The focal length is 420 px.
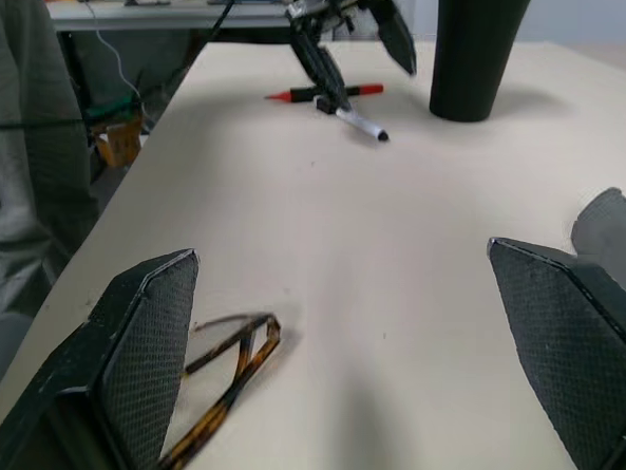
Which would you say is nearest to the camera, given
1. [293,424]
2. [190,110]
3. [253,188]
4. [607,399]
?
[607,399]

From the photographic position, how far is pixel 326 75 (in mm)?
349

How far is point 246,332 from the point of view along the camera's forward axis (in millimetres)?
186

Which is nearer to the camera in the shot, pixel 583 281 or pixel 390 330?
pixel 583 281

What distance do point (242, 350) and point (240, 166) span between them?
0.598ft

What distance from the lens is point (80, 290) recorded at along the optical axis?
213mm

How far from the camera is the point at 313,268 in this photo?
223 millimetres

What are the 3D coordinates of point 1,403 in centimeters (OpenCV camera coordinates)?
(-12.4, 6.7, 16.1)

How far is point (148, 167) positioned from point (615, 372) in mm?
325

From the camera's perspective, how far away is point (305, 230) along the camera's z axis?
9.95 inches

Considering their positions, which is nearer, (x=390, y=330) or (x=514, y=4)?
(x=390, y=330)

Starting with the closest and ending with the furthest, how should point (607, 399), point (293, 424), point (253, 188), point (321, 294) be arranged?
point (607, 399) < point (293, 424) < point (321, 294) < point (253, 188)

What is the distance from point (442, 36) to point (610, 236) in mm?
236

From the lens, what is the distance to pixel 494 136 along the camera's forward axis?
0.374m

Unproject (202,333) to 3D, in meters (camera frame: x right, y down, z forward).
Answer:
(-0.050, 0.044, 0.186)

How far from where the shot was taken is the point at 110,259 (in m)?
0.234

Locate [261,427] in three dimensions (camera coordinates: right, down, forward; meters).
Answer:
(-0.019, 0.070, 0.151)

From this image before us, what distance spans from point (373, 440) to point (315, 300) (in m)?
0.073

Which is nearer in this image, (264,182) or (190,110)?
(264,182)

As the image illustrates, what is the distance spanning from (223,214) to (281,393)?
0.137 m

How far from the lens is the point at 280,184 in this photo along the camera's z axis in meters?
0.300

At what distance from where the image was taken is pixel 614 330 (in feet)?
0.207

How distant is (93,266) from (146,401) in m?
0.188
